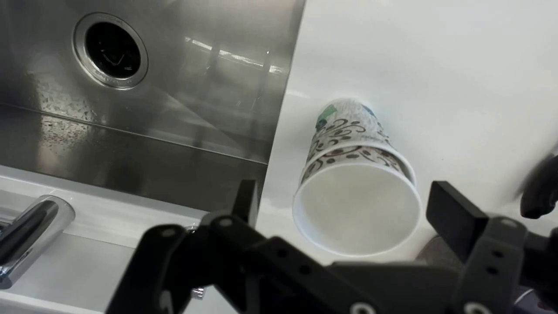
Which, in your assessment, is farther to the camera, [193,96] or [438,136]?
[193,96]

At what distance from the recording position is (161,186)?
0.485 meters

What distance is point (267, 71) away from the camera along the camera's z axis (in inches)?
19.81

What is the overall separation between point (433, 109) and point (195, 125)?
388 millimetres

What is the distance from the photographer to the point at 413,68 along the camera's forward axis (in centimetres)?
30.3

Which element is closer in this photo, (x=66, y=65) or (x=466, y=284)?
(x=466, y=284)

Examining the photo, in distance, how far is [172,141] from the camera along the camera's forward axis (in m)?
0.581

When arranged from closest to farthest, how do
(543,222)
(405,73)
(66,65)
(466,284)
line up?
(466,284), (405,73), (543,222), (66,65)

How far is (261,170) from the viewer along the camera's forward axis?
0.570 metres

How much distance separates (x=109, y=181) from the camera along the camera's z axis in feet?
1.552

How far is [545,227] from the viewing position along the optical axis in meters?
0.390

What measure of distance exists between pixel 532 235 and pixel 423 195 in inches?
10.91

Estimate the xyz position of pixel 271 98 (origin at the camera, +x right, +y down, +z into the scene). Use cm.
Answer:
(-1.6, -9.9, 52.6)

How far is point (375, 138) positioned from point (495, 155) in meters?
0.194

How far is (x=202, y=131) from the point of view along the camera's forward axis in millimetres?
567

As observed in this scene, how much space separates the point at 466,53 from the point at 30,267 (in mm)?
576

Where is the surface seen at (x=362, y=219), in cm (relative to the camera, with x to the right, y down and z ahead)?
(6.6, 5.0, 26.0)

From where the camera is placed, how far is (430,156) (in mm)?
352

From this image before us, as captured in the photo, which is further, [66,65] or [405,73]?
[66,65]

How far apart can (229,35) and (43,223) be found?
14.32 inches

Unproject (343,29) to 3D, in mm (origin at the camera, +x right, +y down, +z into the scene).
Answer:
(56, -117, 290)

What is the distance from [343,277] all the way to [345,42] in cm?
25.6

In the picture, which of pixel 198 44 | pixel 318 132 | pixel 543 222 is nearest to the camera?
pixel 318 132
